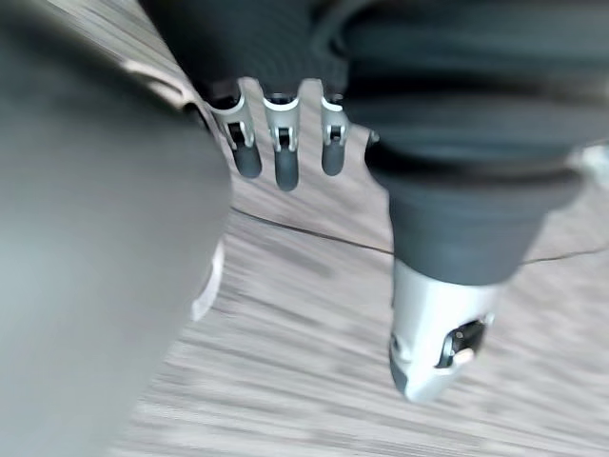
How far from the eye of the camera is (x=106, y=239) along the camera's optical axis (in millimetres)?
96

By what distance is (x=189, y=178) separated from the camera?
0.421ft

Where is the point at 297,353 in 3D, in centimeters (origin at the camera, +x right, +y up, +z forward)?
(-3.6, -28.4, 70.3)

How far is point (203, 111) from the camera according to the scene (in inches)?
6.49

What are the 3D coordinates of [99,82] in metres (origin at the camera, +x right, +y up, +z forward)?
(-0.066, 0.048, 0.090)

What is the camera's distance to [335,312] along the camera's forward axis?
0.736m

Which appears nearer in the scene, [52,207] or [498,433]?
[52,207]

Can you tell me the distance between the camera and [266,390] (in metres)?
0.676

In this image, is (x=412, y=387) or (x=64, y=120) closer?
(x=64, y=120)

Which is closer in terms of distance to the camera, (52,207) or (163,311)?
(52,207)

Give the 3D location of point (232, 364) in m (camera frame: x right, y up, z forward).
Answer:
(-0.174, -0.279, 0.634)

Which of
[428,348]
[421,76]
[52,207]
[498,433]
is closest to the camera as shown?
[421,76]

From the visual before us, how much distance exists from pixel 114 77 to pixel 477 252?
12.6 centimetres

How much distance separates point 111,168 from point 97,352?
0.066 m

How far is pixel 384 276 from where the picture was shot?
79.0 centimetres

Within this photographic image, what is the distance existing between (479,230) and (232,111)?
105mm

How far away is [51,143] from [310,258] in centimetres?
62.4

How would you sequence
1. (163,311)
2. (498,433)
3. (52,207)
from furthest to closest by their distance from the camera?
1. (498,433)
2. (163,311)
3. (52,207)

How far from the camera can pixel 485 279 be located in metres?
0.101

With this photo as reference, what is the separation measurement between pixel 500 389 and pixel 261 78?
4.328 feet

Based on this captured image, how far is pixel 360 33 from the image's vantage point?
50 millimetres

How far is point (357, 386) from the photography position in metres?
0.783

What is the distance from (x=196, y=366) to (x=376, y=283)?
1.551ft
